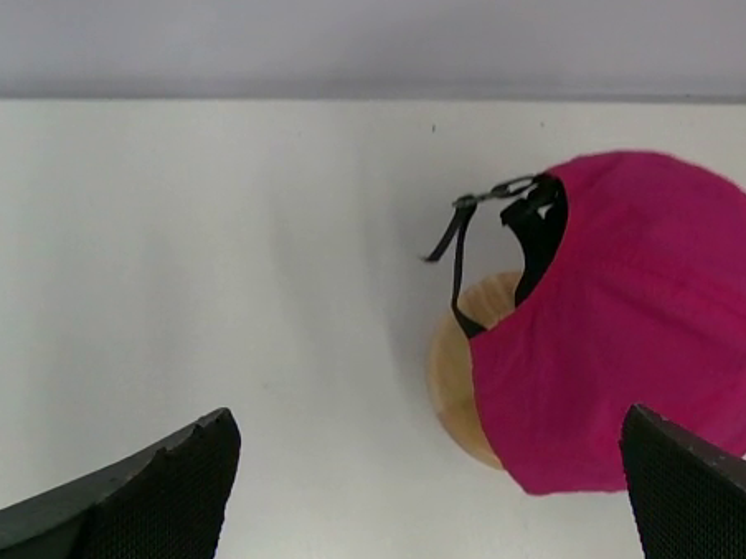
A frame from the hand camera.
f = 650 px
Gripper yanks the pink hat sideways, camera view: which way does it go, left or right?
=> left
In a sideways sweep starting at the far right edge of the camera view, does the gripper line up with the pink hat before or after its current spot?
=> before
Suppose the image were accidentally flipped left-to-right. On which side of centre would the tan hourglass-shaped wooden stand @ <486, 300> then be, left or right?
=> left
